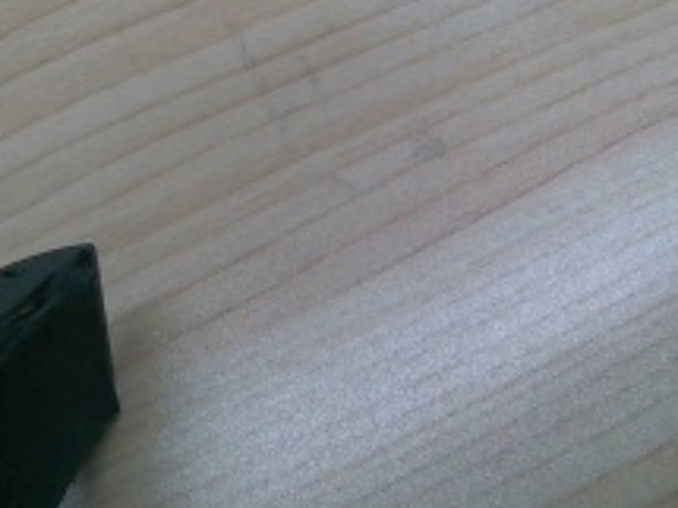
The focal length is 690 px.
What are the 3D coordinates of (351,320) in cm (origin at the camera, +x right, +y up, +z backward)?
(0.2, -1.0, -10.4)

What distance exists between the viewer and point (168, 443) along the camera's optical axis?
0.098 metres

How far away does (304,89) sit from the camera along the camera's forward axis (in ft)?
0.396

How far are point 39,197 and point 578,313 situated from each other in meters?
0.089

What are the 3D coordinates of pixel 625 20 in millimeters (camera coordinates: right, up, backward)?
(54, 44, -124)

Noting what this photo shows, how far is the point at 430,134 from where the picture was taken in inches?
4.56

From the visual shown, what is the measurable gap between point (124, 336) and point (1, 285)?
0.099 feet

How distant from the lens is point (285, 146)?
11.6cm

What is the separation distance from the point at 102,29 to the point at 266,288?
6.2 cm

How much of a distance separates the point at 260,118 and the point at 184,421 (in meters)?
0.052

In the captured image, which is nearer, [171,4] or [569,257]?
[569,257]

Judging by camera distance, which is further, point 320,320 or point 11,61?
point 11,61

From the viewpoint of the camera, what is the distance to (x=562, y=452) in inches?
3.71

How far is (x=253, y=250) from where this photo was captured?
0.109 m

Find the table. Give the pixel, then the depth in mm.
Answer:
[411,89], 120 mm

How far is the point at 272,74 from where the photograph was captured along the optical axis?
123mm

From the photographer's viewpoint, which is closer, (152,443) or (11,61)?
(152,443)

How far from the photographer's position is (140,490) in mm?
95
